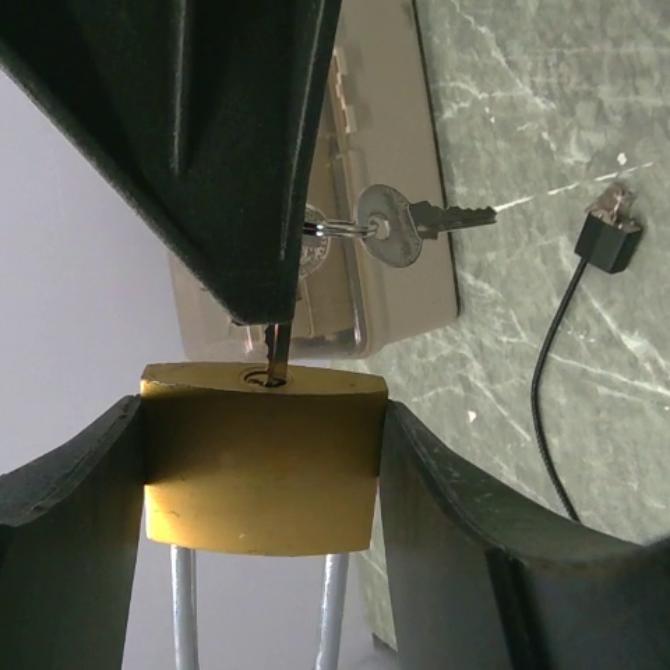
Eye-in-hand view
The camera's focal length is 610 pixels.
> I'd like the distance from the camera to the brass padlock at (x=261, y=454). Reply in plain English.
About 13.8 cm from the camera.
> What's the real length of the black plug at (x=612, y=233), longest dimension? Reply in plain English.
Roughly 5.1 cm at its longest.
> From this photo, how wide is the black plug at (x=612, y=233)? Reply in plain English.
I'd put it at 3.4 cm.
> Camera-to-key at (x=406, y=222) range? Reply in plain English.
Its depth is about 13.6 cm.
